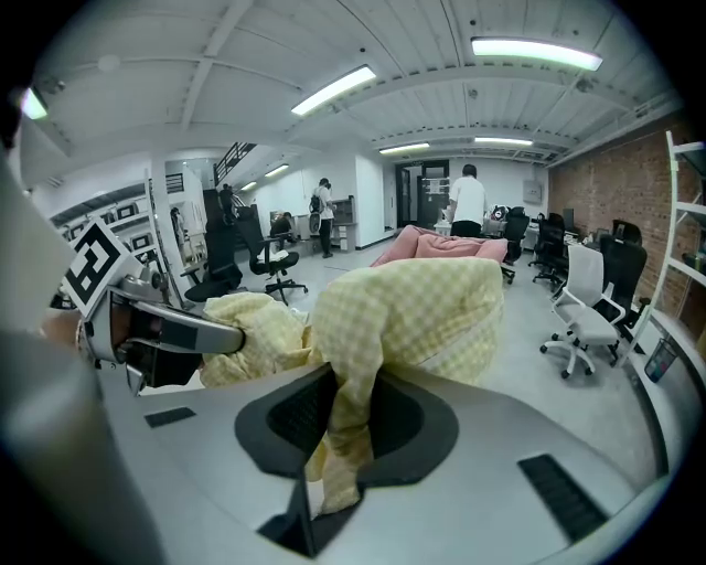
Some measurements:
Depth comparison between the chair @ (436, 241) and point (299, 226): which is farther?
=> point (299, 226)
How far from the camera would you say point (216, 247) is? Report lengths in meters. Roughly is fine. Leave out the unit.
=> 1.6
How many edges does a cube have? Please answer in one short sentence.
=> A cube has twelve edges.
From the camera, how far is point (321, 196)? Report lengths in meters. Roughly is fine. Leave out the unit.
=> 3.2
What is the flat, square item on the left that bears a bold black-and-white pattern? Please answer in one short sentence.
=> It is a fiducial marker.
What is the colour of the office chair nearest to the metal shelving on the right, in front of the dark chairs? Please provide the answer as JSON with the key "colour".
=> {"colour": "white"}
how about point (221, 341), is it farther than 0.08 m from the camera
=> Yes.
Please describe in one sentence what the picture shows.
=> A gripper holds a checkered cloth in a wide-angle view of an open office with rolling chairs, several people and a brick wall.
